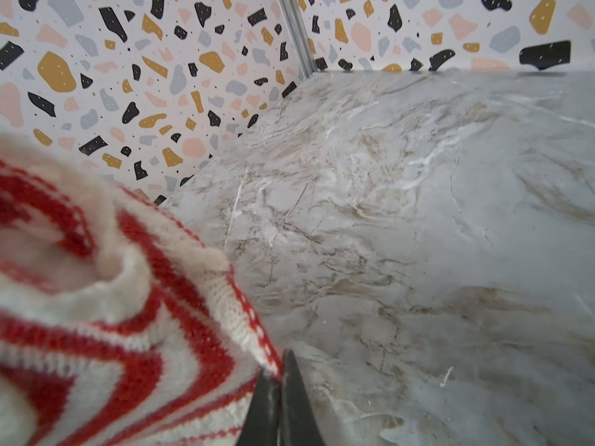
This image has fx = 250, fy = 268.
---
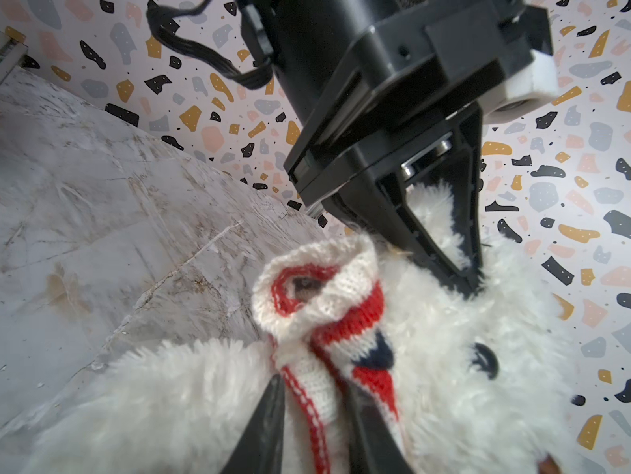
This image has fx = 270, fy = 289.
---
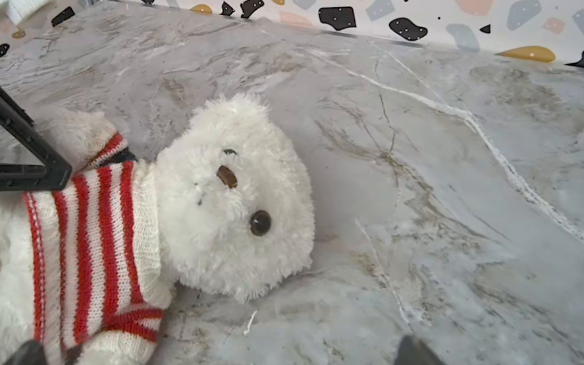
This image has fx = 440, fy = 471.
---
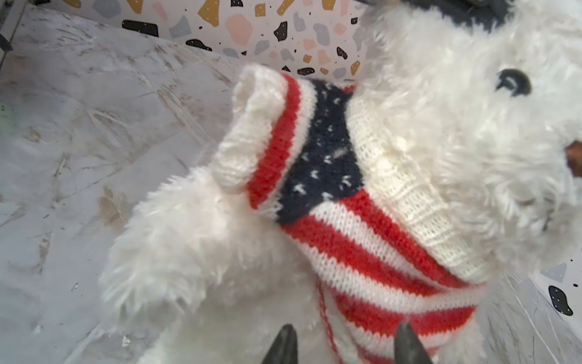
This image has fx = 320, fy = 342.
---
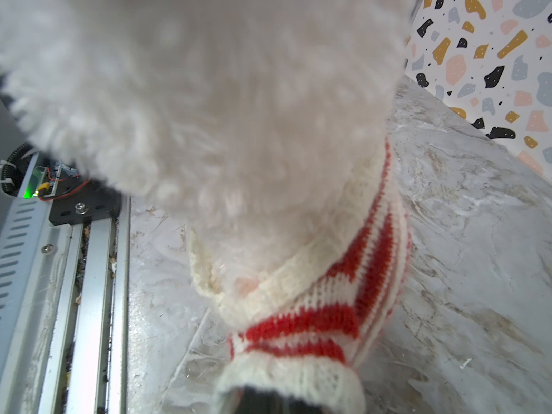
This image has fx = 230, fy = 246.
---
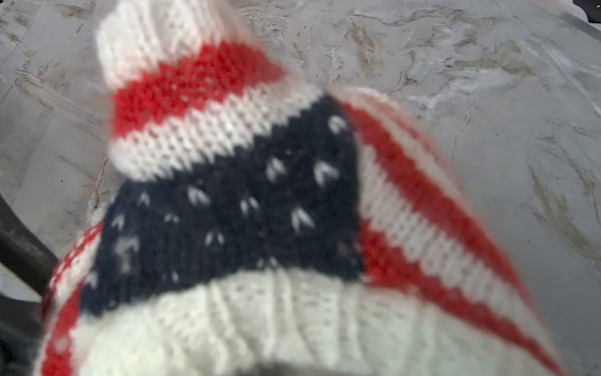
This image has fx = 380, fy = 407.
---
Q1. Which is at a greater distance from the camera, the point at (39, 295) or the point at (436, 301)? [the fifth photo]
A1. the point at (436, 301)

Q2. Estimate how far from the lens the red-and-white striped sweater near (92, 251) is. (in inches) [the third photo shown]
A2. ~10.3 inches

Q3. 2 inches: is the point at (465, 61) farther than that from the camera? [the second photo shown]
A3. yes

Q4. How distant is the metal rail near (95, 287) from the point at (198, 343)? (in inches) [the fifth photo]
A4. ~4.8 inches

